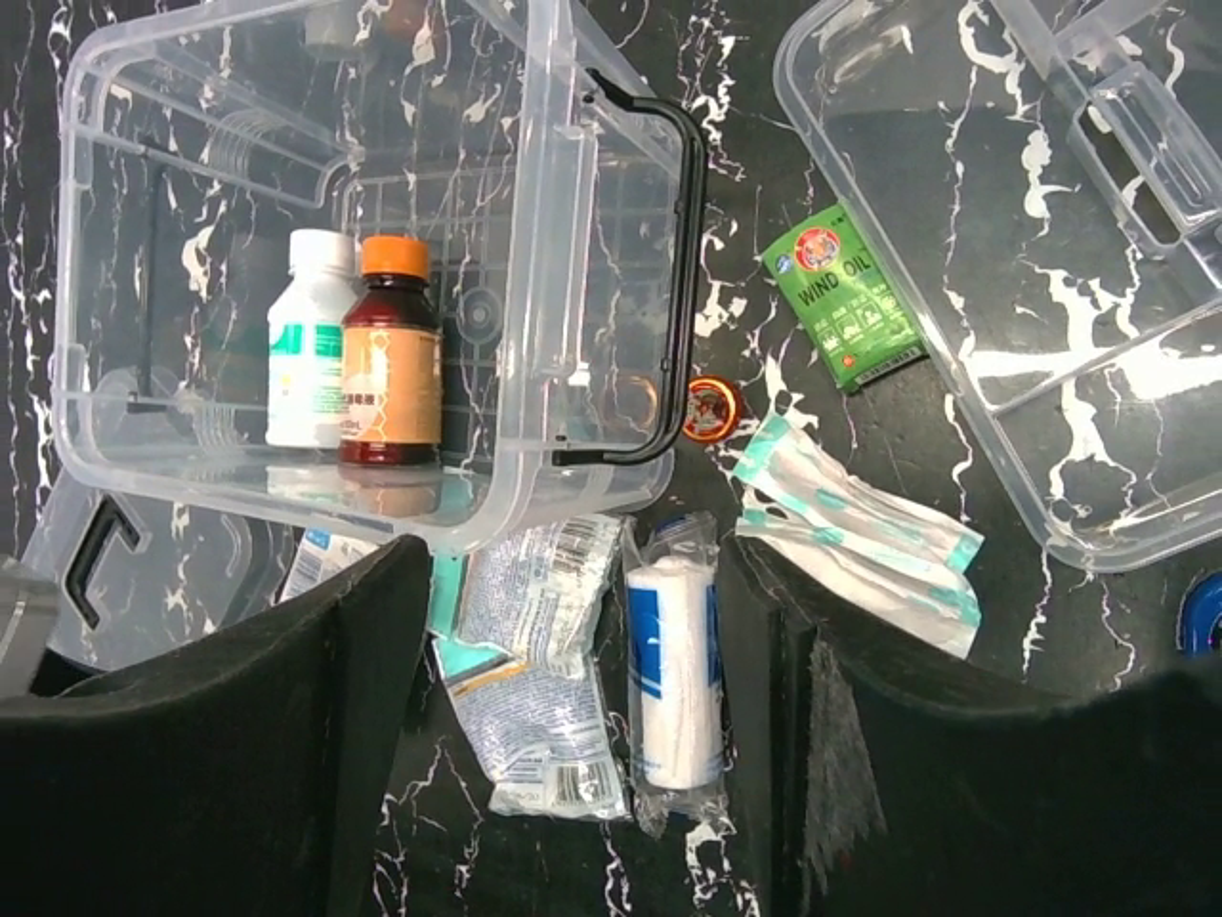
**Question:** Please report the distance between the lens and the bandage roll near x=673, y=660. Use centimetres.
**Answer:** 27 centimetres.

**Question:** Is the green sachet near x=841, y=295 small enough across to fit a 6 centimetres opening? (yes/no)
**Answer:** Yes.

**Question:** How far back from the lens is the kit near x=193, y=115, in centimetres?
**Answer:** 31 centimetres.

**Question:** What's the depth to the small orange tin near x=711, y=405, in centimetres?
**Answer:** 29 centimetres.

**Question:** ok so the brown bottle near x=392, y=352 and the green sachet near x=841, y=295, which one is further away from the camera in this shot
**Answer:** The brown bottle.

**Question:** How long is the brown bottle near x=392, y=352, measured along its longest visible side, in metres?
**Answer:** 0.10 metres.

